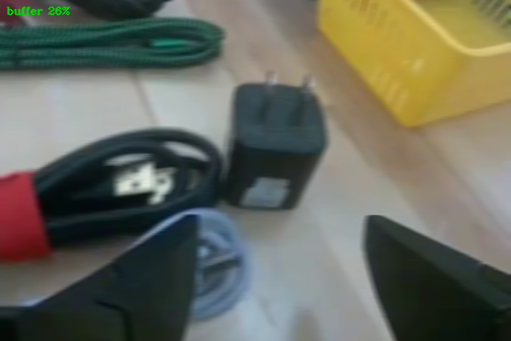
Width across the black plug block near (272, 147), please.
Approximately 34 mm
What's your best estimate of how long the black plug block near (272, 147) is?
Approximately 49 mm
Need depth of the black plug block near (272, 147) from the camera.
Approximately 131 mm
